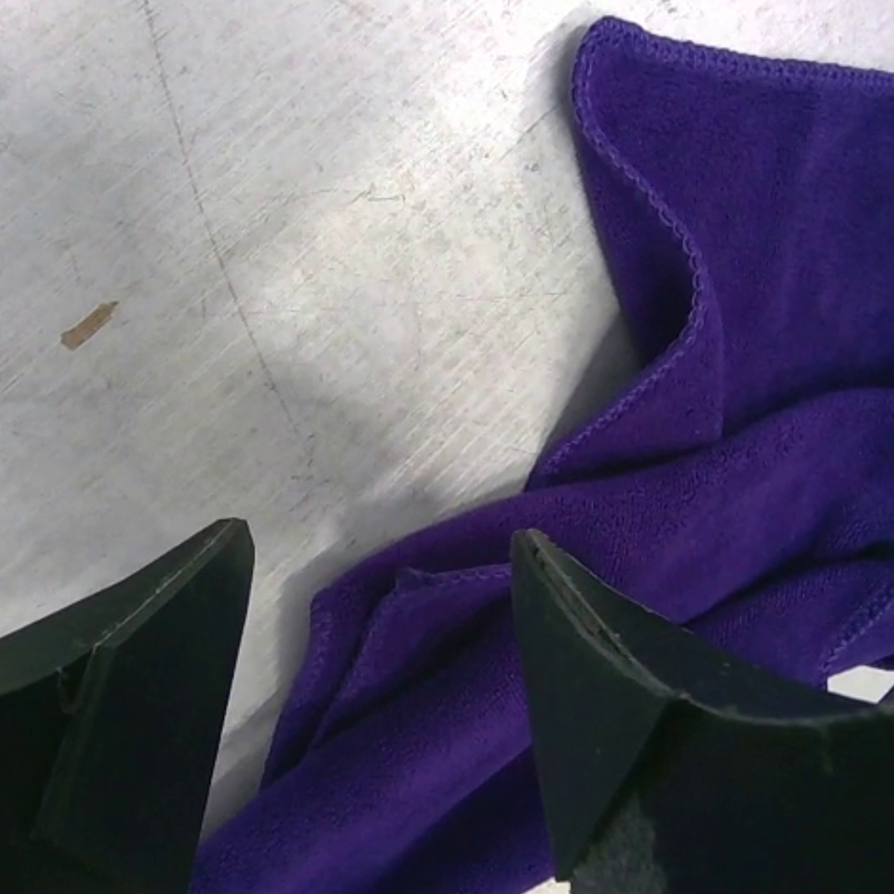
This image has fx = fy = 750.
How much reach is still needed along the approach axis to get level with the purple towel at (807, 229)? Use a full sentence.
The forward offset of the purple towel at (807, 229) from the gripper's fingertips along the gripper's pointing direction is 104 mm.

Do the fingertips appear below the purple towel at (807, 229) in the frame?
Yes.

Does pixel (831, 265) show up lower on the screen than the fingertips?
No.

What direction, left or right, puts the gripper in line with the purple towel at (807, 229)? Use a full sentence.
Aligning the TCP with the purple towel at (807, 229) requires a shift to the right.

